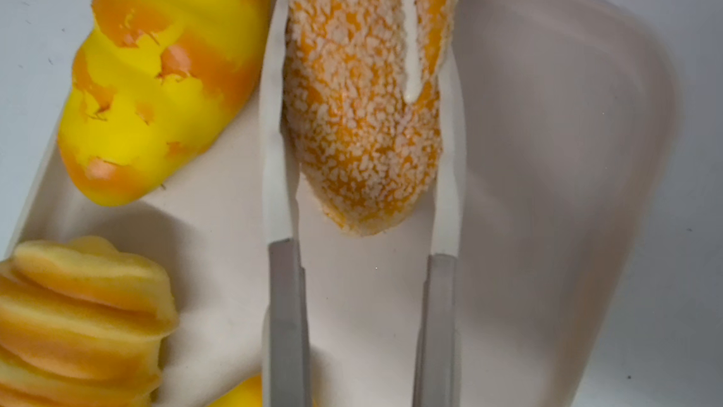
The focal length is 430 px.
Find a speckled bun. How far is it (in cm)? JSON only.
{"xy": [362, 109], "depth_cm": 11.9}
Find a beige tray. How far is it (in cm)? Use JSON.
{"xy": [568, 85], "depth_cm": 17.6}
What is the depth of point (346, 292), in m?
0.175
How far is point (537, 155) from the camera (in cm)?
17.5
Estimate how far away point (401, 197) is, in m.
0.129
